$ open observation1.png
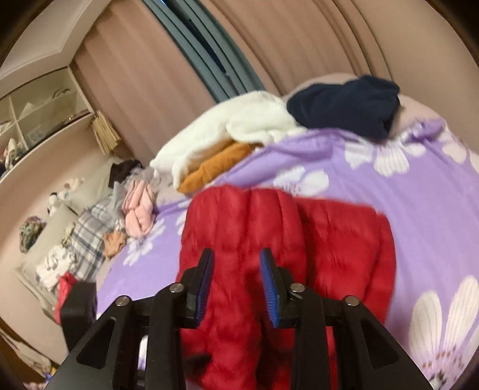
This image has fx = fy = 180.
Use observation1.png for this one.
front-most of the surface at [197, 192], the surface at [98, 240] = The surface at [197, 192]
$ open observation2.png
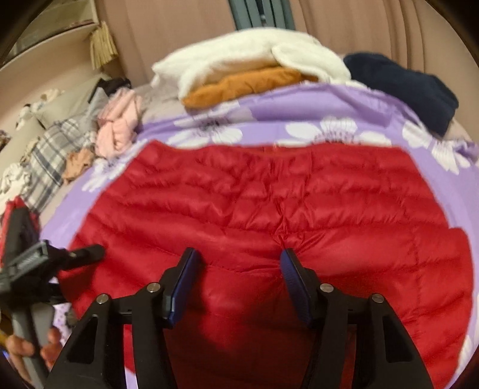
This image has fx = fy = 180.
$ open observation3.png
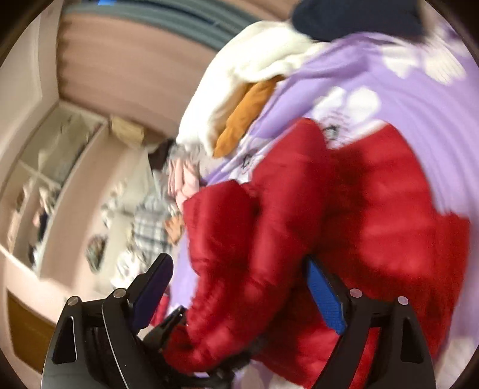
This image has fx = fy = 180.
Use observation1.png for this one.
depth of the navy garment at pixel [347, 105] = 340 mm
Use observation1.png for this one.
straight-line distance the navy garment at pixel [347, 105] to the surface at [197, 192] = 535 mm
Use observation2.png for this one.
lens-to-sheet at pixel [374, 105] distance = 276 mm
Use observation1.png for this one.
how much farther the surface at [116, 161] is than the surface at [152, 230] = 695 mm
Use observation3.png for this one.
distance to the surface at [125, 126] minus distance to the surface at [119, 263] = 372 mm
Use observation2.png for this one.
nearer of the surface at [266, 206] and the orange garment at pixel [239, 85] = The surface at [266, 206]
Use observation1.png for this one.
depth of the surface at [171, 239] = 573 mm
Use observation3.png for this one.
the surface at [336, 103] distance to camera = 285 mm
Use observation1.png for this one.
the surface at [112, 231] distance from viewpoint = 923 mm
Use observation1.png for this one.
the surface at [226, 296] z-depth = 153 mm
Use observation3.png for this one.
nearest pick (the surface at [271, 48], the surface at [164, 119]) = The surface at [271, 48]
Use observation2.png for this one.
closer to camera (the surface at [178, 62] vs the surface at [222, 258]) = The surface at [222, 258]
